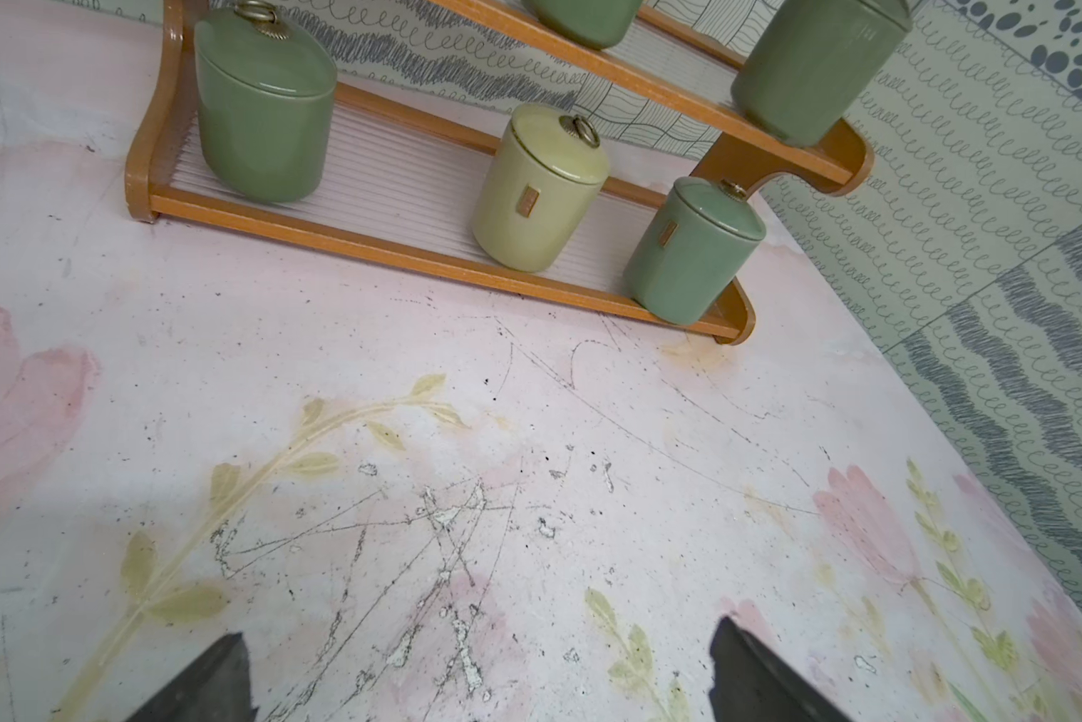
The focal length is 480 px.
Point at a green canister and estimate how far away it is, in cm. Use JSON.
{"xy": [705, 232], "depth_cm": 35.6}
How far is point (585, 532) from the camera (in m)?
0.301
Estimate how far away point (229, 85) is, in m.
0.256
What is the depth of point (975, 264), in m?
0.591
